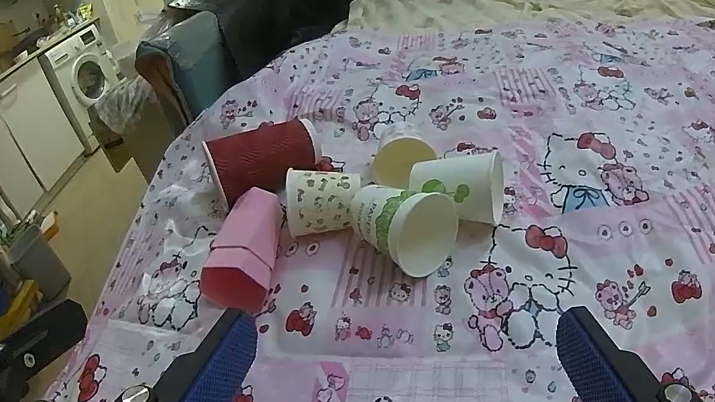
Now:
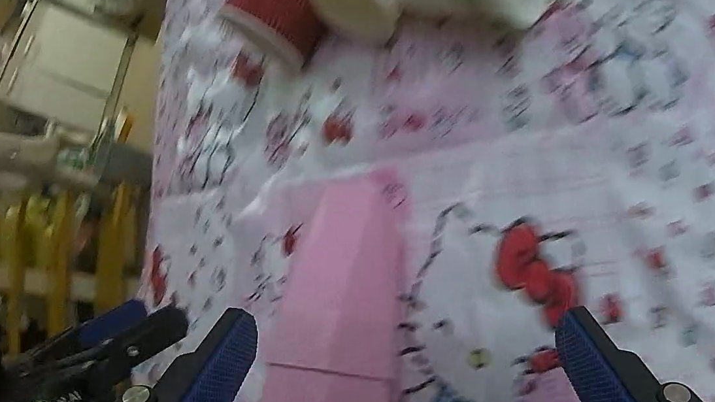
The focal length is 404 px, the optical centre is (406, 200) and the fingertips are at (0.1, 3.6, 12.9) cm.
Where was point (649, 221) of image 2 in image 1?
out of view
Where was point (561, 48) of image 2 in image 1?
[484, 299]
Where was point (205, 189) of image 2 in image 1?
[162, 328]
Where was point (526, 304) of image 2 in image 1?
out of view
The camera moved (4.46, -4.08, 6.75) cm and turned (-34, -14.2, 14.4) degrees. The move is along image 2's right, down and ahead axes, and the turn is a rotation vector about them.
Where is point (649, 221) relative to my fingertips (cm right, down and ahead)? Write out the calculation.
Match in image 1: out of view, so can't triangulate
Estimated depth ≈ 17.0 cm
Right of the camera ≈ 11.8 cm
Down from the camera ≈ 1.0 cm
Offset = (right, down, depth) − fingertips = (11.8, 1.0, 17.0) − (0.1, 3.6, 12.9) = (11.7, -2.6, 4.1) cm
Between the fingers? no
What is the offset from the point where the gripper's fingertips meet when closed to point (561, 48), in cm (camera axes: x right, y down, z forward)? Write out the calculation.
Match in image 1: (484, 299)
Lens distortion: too large to triangulate
Estimated depth ≈ 21.4 cm
Right of the camera ≈ 9.2 cm
Down from the camera ≈ -9.0 cm
Offset = (right, down, depth) − fingertips = (9.2, -9.0, 21.4) − (0.1, 3.6, 12.9) = (9.1, -12.6, 8.5) cm
Between the fingers? no
